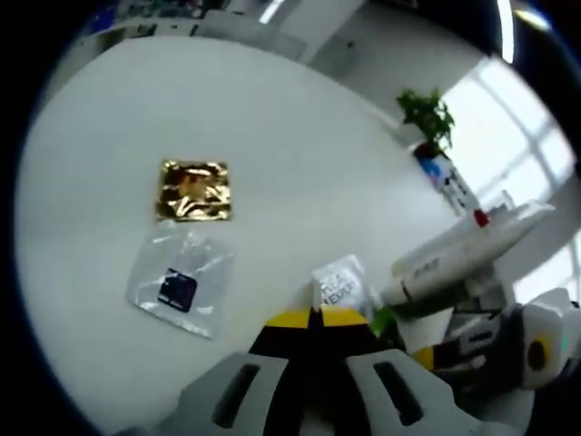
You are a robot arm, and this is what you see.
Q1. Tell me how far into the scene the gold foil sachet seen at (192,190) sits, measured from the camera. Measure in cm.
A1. The depth is 13.2cm.

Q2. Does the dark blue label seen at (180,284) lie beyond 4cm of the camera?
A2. Yep.

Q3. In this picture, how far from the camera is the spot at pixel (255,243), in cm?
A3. Its depth is about 14.1cm.

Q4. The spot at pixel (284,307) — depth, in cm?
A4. Roughly 12.5cm from the viewpoint.

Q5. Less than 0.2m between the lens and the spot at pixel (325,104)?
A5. Nope.

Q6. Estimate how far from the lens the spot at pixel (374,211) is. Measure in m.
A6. I'd say 0.265m.

